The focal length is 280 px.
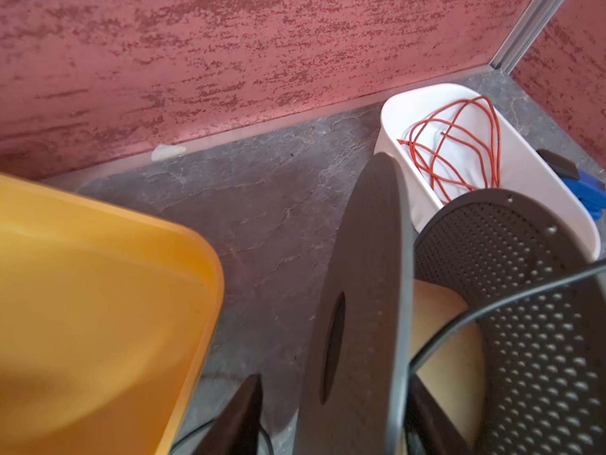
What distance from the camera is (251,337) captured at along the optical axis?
24.7 centimetres

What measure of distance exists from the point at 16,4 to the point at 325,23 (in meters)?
0.247

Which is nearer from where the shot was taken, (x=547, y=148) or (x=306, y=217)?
(x=306, y=217)

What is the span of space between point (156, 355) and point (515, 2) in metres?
0.664

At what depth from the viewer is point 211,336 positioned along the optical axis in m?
0.185

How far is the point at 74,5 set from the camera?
21.6cm

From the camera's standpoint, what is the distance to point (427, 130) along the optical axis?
1.203 ft

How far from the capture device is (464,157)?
0.365 meters

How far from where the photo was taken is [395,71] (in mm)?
423

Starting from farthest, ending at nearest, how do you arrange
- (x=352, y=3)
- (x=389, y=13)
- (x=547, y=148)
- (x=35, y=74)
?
(x=547, y=148) > (x=389, y=13) > (x=352, y=3) > (x=35, y=74)

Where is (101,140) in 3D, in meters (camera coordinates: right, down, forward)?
(-0.202, -0.083, 0.308)

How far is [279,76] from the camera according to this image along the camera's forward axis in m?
0.338

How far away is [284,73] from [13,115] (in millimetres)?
246

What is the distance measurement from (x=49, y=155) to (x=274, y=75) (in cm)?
23.7

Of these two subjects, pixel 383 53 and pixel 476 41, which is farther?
pixel 476 41

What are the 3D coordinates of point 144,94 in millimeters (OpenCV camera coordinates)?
(-151, -120, 288)

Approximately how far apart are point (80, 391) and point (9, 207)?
0.472 ft

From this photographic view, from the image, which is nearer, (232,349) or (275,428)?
(275,428)

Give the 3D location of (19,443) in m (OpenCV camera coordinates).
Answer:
(-0.181, 0.131, 0.201)

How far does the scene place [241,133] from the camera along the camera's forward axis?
347 millimetres

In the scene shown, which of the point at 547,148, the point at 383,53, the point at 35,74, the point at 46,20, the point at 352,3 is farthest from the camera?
the point at 547,148

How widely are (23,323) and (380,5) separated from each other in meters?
0.440

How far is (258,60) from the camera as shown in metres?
0.310
